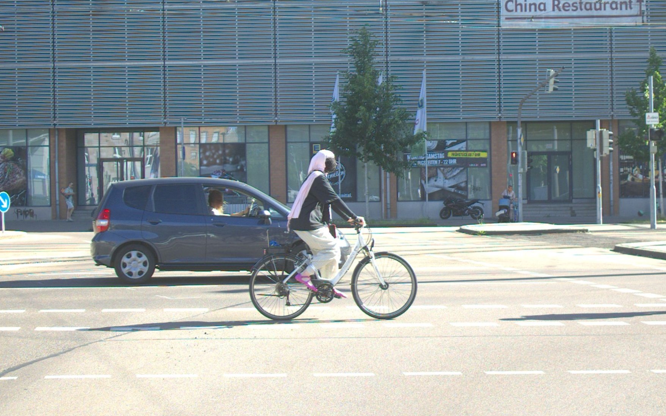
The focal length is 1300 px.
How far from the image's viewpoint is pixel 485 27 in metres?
62.2

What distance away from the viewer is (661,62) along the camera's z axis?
5414cm

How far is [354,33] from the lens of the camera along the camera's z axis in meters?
62.4

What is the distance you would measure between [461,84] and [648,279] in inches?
1717

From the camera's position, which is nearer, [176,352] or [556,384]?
[556,384]

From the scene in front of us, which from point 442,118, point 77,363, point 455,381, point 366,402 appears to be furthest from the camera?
point 442,118

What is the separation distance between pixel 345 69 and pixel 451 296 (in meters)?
46.7

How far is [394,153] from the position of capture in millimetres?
54748

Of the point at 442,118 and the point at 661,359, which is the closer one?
the point at 661,359

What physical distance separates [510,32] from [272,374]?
53.3 meters

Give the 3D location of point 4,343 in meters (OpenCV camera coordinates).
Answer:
(-3.02, 1.24, 11.97)

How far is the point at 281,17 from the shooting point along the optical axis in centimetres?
6246

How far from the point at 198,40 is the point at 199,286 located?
4585 cm

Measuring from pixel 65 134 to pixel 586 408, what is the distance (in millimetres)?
56797

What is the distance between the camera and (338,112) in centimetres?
6247

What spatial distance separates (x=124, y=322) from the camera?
13.7m

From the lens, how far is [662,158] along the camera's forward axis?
2136 inches

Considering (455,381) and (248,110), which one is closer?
(455,381)

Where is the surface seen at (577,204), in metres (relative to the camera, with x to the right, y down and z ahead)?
(11.98, -0.16, 63.67)

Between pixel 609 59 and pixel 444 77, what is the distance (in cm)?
793

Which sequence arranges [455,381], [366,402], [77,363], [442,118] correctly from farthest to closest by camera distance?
[442,118] → [77,363] → [455,381] → [366,402]

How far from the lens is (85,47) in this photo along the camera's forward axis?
207ft

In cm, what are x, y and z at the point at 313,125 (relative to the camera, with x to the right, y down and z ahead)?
(-95, -400, 6321)
